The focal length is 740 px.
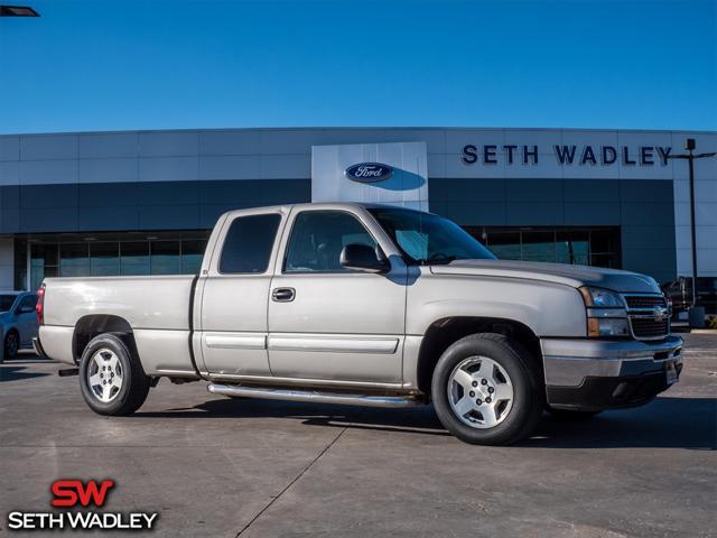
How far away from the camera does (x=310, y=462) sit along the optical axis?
500 cm

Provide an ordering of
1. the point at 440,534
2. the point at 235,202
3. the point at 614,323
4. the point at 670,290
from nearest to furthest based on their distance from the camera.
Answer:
the point at 440,534 → the point at 614,323 → the point at 670,290 → the point at 235,202

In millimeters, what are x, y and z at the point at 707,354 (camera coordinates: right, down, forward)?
(6960, 1709, 14672)

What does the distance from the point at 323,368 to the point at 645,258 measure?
32.0 meters

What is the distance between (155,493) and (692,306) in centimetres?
2773

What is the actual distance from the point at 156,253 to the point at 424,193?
1411 cm

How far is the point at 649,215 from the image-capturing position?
34.6m

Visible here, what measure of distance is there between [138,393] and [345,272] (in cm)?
257

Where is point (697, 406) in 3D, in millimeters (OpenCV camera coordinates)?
(3480, 1409, 7555)

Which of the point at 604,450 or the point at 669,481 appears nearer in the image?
the point at 669,481

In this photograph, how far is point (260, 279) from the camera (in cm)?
643

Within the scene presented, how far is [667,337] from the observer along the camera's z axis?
5777 millimetres

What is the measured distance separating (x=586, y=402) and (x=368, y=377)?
5.49ft

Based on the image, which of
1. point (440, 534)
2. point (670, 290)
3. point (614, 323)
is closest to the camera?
point (440, 534)

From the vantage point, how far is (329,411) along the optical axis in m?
7.31

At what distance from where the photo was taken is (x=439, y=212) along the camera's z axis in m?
33.8

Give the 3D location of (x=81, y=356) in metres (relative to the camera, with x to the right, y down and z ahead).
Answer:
(-2.84, 0.90, 7.54)

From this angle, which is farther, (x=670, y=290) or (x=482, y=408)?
(x=670, y=290)

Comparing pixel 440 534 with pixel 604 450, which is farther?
pixel 604 450

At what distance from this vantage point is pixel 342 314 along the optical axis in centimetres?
592

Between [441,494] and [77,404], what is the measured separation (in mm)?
5414

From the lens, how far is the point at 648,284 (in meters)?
5.74

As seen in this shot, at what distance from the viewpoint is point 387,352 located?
5738 mm
